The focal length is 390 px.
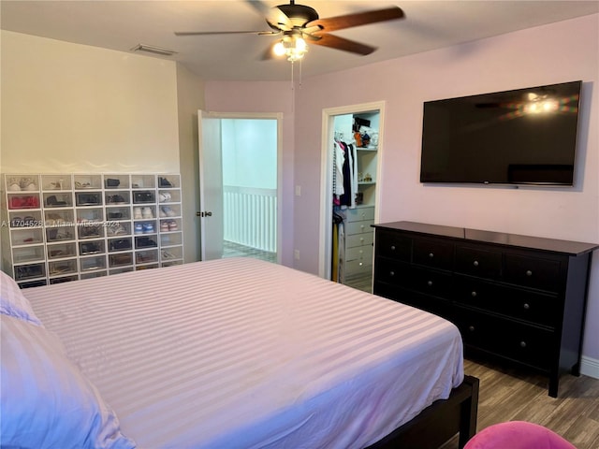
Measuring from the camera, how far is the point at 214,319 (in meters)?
1.82

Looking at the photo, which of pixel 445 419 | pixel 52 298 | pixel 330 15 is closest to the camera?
pixel 445 419

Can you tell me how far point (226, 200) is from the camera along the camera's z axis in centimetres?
664

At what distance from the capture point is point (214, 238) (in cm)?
436

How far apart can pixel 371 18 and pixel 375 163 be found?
10.2 feet

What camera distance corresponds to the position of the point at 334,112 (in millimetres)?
4109

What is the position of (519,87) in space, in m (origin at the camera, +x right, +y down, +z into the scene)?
(1.58, -0.98, 2.78)

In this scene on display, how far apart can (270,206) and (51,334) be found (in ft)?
14.7

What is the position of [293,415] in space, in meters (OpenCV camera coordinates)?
(-0.02, 0.58, 1.17)

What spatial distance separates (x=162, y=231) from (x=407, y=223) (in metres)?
2.29

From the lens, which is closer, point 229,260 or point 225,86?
point 229,260

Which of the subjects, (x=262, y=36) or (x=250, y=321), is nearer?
(x=250, y=321)

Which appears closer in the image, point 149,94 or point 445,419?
point 445,419

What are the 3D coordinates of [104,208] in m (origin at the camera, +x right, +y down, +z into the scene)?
(-1.69, -0.14, 3.36)

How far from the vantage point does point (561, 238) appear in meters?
2.66

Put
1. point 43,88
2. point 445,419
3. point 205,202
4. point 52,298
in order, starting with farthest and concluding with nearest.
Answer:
point 205,202 → point 43,88 → point 52,298 → point 445,419

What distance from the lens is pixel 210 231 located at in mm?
4273

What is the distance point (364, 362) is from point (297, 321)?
1.47 feet

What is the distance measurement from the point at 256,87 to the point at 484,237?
3000mm

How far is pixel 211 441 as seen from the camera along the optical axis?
40.9 inches

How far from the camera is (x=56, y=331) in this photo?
166cm

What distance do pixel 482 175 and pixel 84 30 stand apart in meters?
3.20

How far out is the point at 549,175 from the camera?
262cm
